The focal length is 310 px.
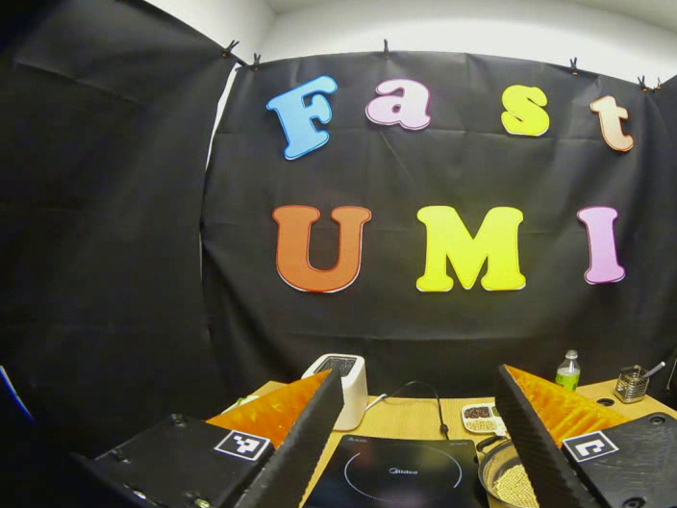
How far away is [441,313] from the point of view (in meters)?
0.877

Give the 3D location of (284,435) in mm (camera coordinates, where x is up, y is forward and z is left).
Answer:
(-70, 89, 24)

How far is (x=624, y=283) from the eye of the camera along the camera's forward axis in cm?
66.2

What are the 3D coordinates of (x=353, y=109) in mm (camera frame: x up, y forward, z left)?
(585, 1000, -23)

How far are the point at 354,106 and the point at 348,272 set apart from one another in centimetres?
66.8

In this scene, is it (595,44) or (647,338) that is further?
(595,44)

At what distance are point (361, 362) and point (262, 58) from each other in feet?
4.849

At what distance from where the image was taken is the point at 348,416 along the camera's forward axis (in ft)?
1.985

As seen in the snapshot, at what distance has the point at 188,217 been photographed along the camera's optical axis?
96.8cm

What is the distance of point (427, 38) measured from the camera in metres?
0.962

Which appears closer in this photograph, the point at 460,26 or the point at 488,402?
the point at 488,402

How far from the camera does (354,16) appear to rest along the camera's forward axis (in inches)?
42.03

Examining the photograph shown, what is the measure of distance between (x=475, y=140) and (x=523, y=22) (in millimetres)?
890

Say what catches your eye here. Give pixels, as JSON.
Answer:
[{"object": "induction cooktop", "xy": [397, 489]}]

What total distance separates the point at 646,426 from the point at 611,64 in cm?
165.7

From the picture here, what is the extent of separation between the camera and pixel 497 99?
0.862 m

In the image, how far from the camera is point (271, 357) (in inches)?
38.75
